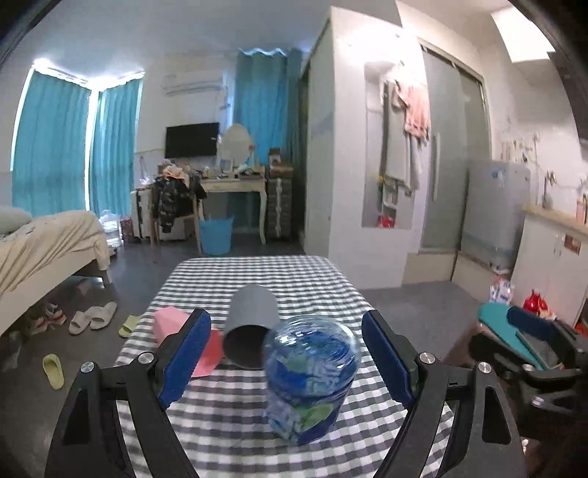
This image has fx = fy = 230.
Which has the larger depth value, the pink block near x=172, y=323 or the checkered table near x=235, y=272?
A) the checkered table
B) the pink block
A

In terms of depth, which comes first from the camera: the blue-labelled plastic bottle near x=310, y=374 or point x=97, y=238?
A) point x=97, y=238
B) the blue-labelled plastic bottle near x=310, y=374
B

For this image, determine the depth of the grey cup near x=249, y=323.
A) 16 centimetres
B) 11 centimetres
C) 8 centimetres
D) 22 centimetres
D

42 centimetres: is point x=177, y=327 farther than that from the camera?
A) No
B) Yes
A

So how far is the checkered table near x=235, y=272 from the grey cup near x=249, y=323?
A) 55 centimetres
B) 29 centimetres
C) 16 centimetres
B

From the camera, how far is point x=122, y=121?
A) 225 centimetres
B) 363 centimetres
A

